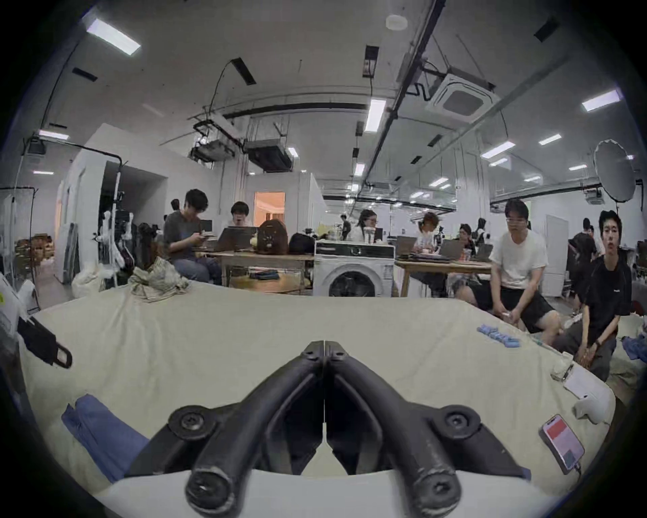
**Question:** i need the depth for the surface at <470, 272>
A rough figure will do.
**Answer:** Roughly 1.2 meters

**Question:** Please tell me the depth of the surface at <391, 197> as seen from the camera. A rough figure will do.
**Answer:** Roughly 7.8 meters

**Question:** Range to the surface at <216, 162>? A rough figure will do.
**Answer:** Roughly 5.3 meters

**Question:** Is distance camera to the surface at <263, 298> smaller than 0.49 meters? (Y/N)
**Answer:** N

**Question:** From the camera's point of view, how much farther is the surface at <155, 227> than the surface at <289, 305>? A rough figure will do.
**Answer:** Roughly 2.3 meters

**Question:** distance camera the surface at <338, 206>
A rough figure will do.
**Answer:** Roughly 7.8 meters

